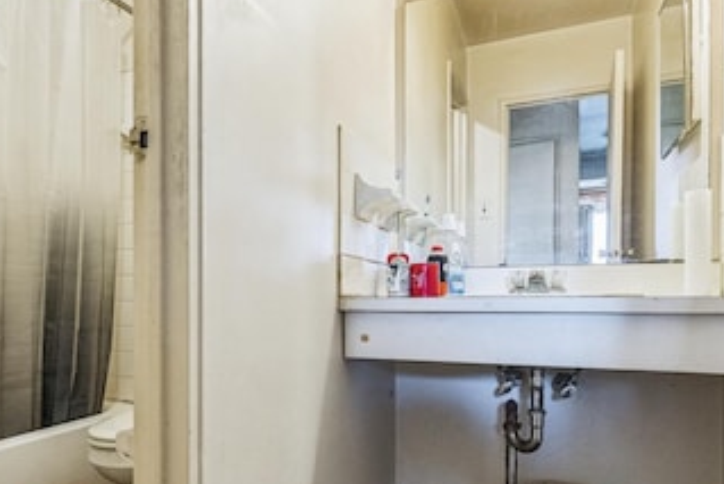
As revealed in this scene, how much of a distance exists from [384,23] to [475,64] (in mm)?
338

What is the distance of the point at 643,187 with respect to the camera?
5.83 ft

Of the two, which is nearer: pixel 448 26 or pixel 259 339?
pixel 259 339

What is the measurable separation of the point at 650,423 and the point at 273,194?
4.55 ft

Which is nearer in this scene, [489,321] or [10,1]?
[489,321]

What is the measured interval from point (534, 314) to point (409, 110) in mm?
1002

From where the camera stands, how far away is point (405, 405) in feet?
6.37

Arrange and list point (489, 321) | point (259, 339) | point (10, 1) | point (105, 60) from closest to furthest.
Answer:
1. point (259, 339)
2. point (489, 321)
3. point (10, 1)
4. point (105, 60)

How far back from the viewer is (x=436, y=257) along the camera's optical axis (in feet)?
5.71

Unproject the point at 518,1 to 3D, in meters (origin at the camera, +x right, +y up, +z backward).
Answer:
(0.49, 0.78, -1.92)

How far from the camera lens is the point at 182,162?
83 cm

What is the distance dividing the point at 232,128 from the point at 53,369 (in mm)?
1380

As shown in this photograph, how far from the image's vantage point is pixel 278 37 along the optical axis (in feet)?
3.72

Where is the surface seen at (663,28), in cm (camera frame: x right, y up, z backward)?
(88, 63, -181)

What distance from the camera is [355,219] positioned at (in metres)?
1.56

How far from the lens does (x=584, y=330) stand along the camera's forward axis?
1262 millimetres

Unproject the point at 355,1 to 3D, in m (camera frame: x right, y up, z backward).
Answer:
(-0.04, 0.69, -1.63)

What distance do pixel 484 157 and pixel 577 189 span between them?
304 mm

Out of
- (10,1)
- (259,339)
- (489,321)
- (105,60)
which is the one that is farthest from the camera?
(105,60)

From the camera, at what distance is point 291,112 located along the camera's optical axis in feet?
3.88

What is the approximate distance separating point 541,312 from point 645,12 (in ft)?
3.63

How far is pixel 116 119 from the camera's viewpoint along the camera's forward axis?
2.13 metres

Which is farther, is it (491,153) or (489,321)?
(491,153)
